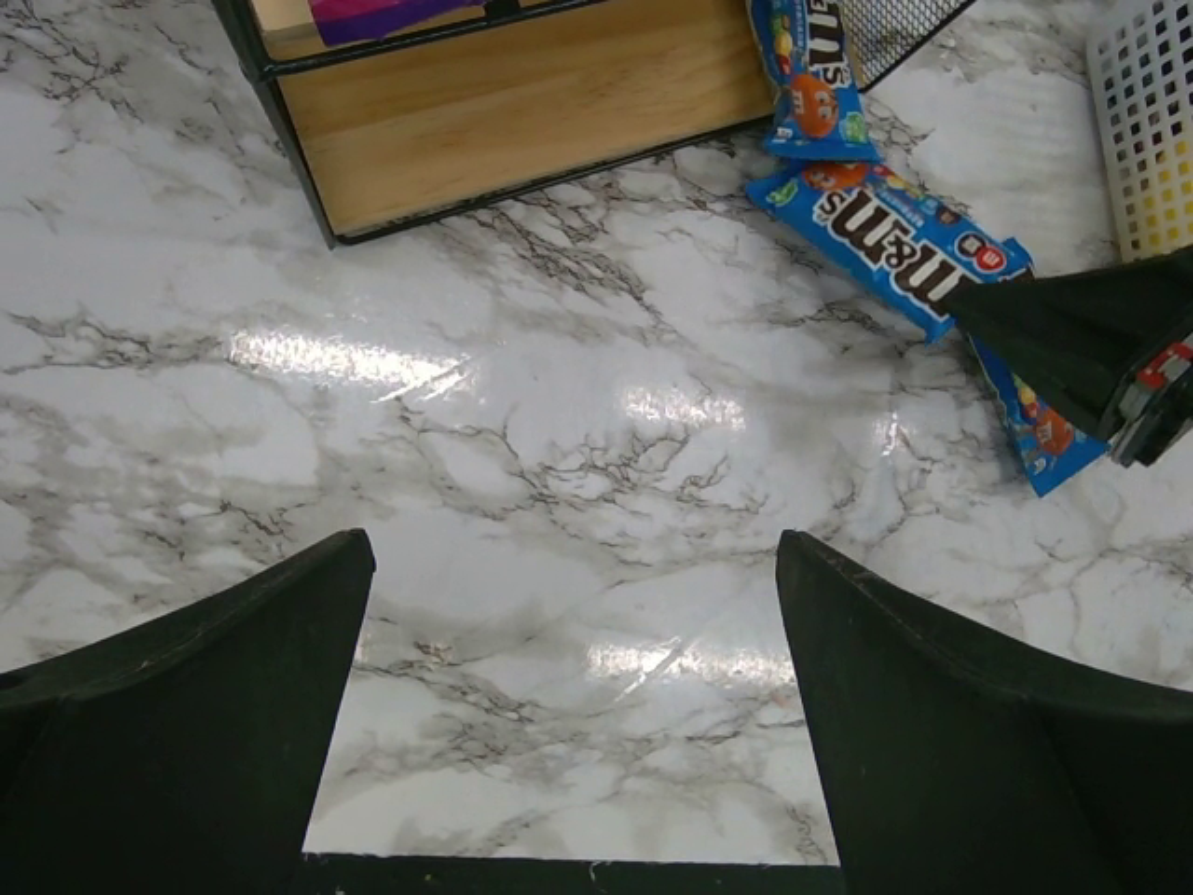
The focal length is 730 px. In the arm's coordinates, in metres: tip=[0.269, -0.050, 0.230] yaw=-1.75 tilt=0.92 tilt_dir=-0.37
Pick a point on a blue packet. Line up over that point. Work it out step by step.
Blue packet: pixel (914, 250)
Where the gripper would land: (483, 504)
Error right in the image ≈ 0.190 m
Error up in the image ≈ 0.116 m
Image right, in the arm's axes = (cos(yaw), sin(yaw)) = (cos(-1.75), sin(-1.75)) = (-0.178, -0.984)
Image up, in the arm's axes = (-sin(yaw), cos(yaw)) = (0.984, -0.178)
Move = error right × image right + error up × image up = 0.190 × (-0.178, -0.984) + 0.116 × (0.984, -0.178) = (0.080, -0.208) m
Target = tip + move = (0.269, -0.050) + (0.080, -0.208) = (0.349, -0.258) m
Distance to move = √(0.080² + (-0.208)²) = 0.223 m
Lined up already (within 0.02 m)? 0.223 ≥ 0.02, so no
